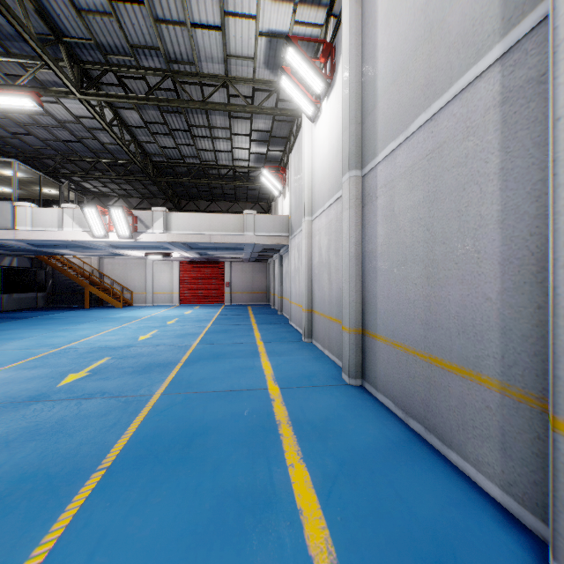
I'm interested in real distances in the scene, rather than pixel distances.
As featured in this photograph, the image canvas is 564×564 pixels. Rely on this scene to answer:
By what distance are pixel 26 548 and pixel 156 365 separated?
4.74 meters

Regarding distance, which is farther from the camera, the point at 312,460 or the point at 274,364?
the point at 274,364

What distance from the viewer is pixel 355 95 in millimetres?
5391

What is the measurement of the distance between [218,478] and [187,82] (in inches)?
473

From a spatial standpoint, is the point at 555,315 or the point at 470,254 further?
the point at 470,254

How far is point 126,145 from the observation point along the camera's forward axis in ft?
42.1

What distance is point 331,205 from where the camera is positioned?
23.7 ft

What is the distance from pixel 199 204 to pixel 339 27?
64.9 feet

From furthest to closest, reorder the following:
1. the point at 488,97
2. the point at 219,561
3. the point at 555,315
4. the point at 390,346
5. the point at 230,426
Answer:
the point at 390,346 > the point at 230,426 > the point at 488,97 > the point at 219,561 > the point at 555,315

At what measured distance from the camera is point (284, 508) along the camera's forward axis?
8.09ft

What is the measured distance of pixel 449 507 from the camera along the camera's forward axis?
2484 millimetres

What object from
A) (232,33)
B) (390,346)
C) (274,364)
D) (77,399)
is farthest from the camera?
(232,33)

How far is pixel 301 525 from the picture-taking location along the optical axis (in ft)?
7.53

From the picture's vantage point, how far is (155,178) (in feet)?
54.9

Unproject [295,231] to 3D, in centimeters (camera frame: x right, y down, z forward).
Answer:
(59, -217, 1208)

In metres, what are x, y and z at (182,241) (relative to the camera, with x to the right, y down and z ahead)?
(-4.54, -1.88, 12.91)

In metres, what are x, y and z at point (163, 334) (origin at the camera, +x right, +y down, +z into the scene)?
(-4.48, 1.98, 10.66)

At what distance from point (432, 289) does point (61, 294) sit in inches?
1095

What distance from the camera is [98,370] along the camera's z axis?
6.32 m

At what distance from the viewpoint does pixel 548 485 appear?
1990mm

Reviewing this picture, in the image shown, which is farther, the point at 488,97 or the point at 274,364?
the point at 274,364

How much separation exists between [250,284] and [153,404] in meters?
20.7

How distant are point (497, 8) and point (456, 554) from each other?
4538 mm
